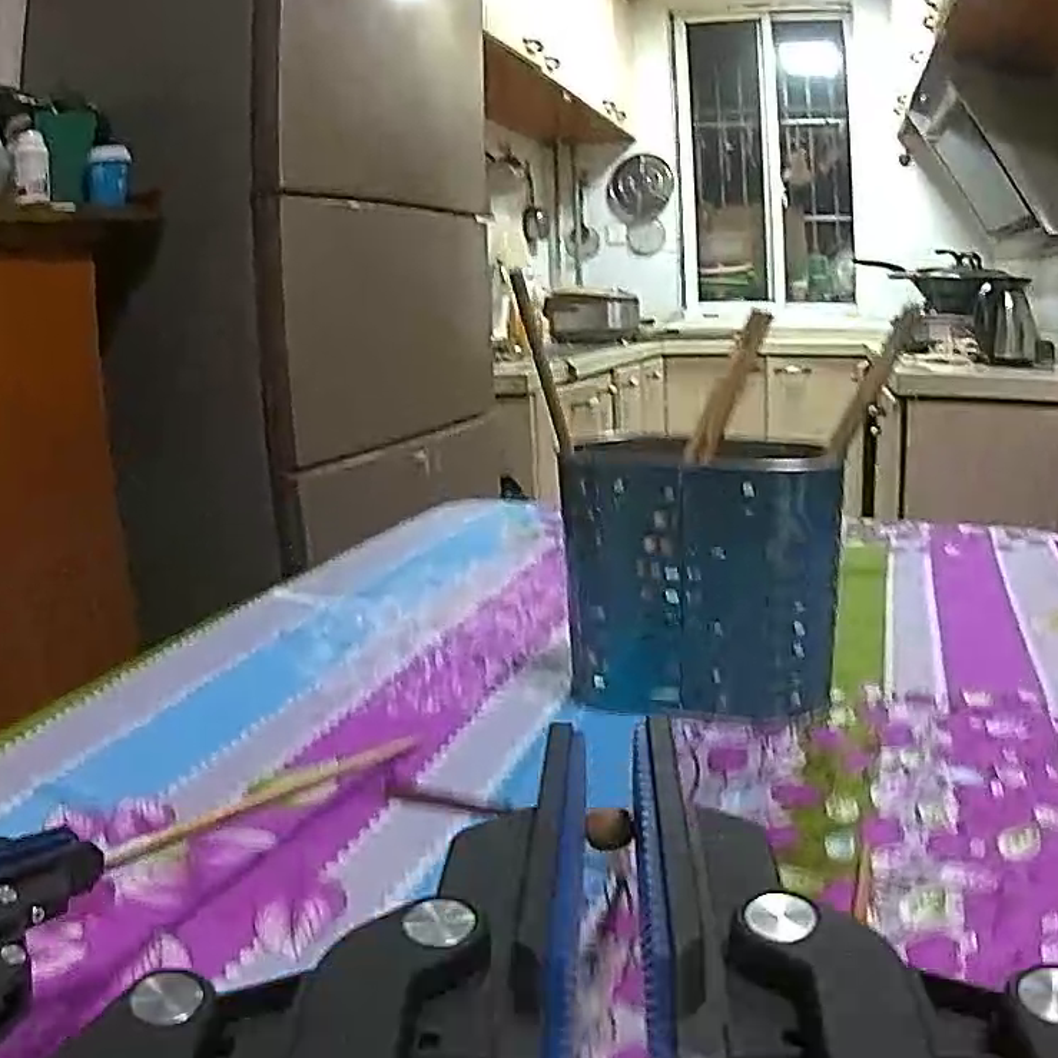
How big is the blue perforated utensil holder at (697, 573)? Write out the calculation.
Actual size ≈ 14.0 cm
Edges: (569, 573), (837, 585)
Apparent size = √((837 − 569)² + (585 − 573)²) = 268 px
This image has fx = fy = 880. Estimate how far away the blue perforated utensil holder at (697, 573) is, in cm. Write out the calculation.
Depth = focal length × actual size / apparent size = 880 × 14.0 / 268 = 46.0 cm
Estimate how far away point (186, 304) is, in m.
1.033
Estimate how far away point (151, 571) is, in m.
1.162
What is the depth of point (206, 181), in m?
0.979
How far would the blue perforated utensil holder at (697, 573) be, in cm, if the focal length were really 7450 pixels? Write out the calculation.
Depth = focal length × actual size / apparent size = 7450 × 14.0 / 268 = 389.2 cm
